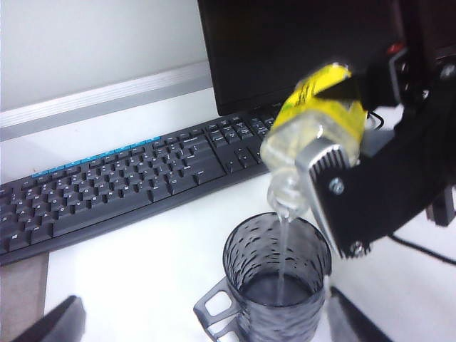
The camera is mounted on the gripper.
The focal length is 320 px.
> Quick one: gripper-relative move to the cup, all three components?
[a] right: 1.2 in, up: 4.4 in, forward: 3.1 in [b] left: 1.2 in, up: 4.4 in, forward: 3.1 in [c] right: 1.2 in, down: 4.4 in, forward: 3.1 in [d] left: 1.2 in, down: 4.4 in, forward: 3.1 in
[c] right: 1.2 in, down: 4.4 in, forward: 3.1 in
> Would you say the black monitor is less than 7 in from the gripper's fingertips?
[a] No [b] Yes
[a] No
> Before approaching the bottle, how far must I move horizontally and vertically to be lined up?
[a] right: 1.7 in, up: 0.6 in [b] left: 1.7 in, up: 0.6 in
[a] right: 1.7 in, up: 0.6 in
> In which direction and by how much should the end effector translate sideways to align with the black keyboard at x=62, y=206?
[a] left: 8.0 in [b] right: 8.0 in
[a] left: 8.0 in
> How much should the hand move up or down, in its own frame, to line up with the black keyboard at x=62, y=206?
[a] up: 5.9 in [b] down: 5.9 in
[b] down: 5.9 in
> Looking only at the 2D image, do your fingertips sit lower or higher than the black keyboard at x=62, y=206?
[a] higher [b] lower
[b] lower
